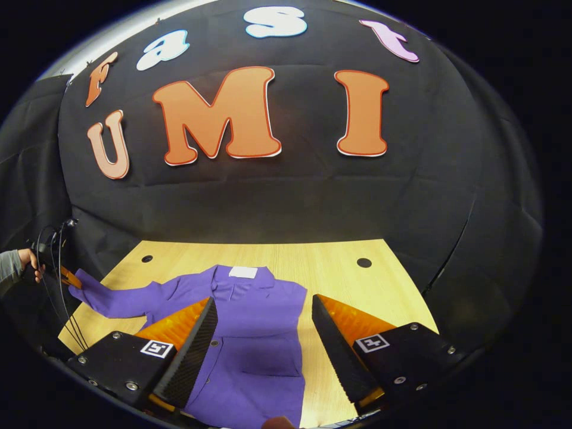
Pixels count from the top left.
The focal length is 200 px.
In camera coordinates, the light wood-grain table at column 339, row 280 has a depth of 550 mm.
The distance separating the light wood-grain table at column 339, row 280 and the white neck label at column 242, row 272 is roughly 307 mm.
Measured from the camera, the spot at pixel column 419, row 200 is 597 mm away.
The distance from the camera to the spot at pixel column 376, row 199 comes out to 610 mm.
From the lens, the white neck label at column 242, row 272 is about 569 mm away.
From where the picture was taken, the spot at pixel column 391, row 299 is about 447 mm away.
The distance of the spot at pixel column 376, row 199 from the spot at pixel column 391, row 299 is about 369 mm.
